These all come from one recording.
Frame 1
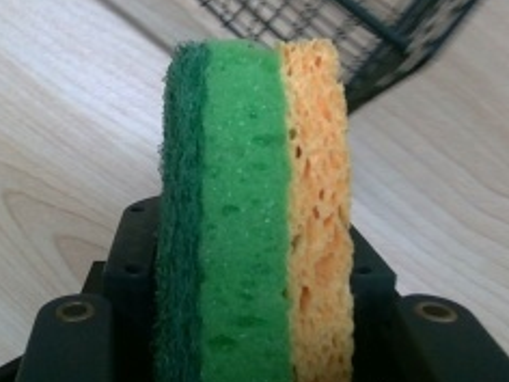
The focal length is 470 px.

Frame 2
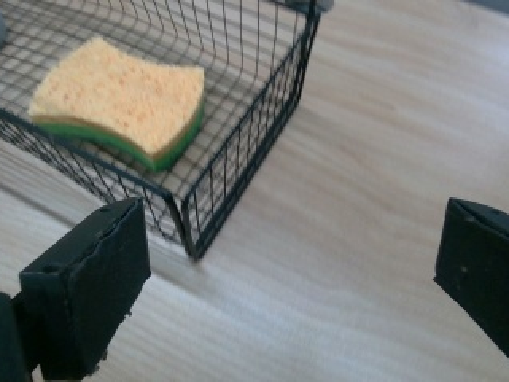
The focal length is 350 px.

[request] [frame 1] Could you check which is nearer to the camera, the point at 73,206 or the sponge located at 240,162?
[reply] the sponge located at 240,162
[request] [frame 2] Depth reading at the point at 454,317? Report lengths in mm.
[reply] 191 mm
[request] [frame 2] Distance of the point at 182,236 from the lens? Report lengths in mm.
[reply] 162 mm
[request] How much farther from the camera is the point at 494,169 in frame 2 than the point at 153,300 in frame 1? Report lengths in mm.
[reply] 169 mm
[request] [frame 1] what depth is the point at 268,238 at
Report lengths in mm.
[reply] 63 mm
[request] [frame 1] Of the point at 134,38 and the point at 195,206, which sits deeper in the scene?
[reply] the point at 134,38
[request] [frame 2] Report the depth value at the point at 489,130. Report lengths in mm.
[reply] 261 mm
